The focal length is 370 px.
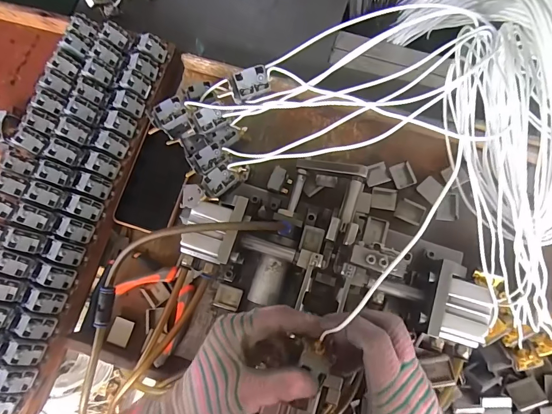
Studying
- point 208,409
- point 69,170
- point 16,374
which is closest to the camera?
point 208,409

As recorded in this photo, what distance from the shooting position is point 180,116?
37.4 cm

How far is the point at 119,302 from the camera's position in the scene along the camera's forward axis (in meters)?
0.465

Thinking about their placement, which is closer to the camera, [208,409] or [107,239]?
[208,409]

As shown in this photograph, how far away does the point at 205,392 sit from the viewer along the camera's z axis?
275 mm

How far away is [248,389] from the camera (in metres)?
0.263

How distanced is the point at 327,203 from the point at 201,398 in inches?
10.17

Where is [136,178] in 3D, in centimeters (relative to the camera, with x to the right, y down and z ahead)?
(-20.4, -4.2, 54.3)

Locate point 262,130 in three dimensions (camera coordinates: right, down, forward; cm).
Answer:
(-1.8, -10.3, 49.5)

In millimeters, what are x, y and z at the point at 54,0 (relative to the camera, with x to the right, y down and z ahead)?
(-956, -893, 1609)

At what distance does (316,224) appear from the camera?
44.3 centimetres

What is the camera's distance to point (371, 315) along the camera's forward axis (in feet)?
0.877

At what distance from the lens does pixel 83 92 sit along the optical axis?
0.467 metres

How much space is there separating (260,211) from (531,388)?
36.1 cm

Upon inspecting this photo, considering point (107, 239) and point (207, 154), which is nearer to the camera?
point (207, 154)

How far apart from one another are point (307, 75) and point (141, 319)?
402 mm

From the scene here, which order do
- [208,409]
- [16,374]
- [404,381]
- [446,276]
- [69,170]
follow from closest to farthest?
[404,381] → [208,409] → [446,276] → [16,374] → [69,170]

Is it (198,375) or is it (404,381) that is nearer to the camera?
(404,381)

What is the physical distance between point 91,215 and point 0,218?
0.105 metres

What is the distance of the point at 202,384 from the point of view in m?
0.278

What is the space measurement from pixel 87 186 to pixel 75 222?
4.4 cm

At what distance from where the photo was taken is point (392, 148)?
1.539 ft

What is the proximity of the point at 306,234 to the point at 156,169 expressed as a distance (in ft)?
0.895
